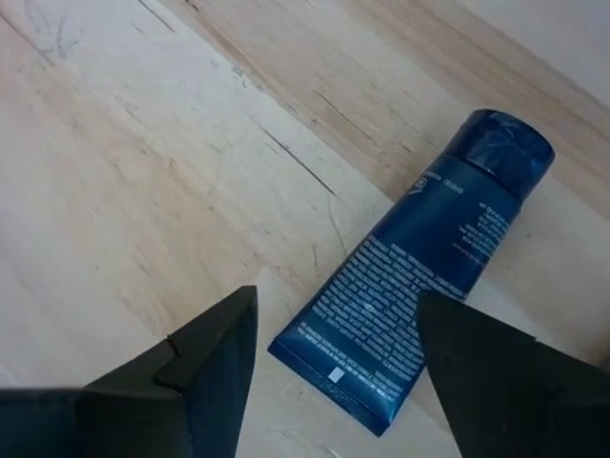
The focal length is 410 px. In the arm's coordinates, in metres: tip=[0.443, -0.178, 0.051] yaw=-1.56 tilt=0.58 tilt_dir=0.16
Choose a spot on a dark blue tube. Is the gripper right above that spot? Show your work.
Dark blue tube: at (418, 280)
Going straight down, the gripper lands at: (339, 309)
Gap right in the image ~ 0.026 m
Gap up in the image ~ 0.009 m
Image right, in the arm's axes = (cos(yaw), sin(yaw)) = (cos(-1.56), sin(-1.56)) = (0.011, -1.000)
Image up, in the arm's axes = (-sin(yaw), cos(yaw)) = (1.000, 0.011)
Move = gap right * image right + gap up * image up = 0.026 * (0.011, -1.000) + 0.009 * (1.000, 0.011) = (0.009, -0.026) m
Goal = tip + move = (0.443, -0.178) + (0.009, -0.026) = (0.452, -0.204) m
Length of the move = sqrt(0.009**2 + (-0.026)**2) = 0.028 m
Lined up (within 0.02 m)? 0.028 >= 0.02, so no
